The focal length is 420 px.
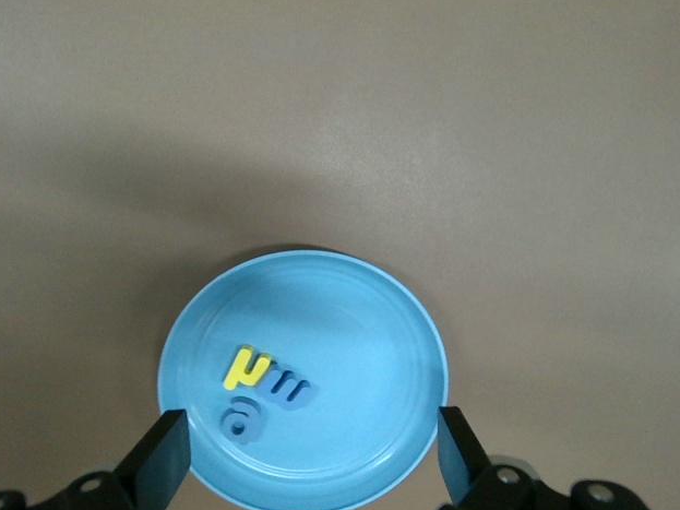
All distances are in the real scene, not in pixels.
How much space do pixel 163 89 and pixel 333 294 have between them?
6.83 inches

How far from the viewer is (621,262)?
309 millimetres

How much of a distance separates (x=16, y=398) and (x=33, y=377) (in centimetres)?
2.0

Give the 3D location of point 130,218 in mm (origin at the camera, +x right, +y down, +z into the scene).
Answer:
(-140, -24, 281)

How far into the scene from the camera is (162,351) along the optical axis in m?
0.298

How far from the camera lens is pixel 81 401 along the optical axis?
0.986 feet

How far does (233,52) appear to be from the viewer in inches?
10.55

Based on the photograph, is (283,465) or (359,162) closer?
(359,162)

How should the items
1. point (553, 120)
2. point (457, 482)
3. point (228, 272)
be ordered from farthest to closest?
point (553, 120) → point (228, 272) → point (457, 482)

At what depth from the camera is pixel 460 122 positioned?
0.285 metres

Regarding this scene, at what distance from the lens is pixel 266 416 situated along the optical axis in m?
0.308

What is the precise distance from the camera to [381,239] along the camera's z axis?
29.5 centimetres

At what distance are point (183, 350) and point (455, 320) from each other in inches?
7.58

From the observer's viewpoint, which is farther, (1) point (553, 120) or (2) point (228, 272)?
(1) point (553, 120)

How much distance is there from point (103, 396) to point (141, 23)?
253 millimetres

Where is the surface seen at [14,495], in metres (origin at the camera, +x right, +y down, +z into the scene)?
(-0.077, 0.057, 0.099)

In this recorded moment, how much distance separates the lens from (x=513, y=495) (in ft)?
0.315

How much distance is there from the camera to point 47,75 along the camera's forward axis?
0.263 meters

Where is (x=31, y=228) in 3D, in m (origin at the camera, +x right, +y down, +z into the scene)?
(-0.204, -0.017, 0.278)

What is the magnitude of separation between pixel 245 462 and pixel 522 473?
25.5 centimetres

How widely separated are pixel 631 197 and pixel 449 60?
0.165 meters

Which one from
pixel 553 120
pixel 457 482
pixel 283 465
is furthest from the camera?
pixel 283 465

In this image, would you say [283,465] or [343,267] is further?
[283,465]
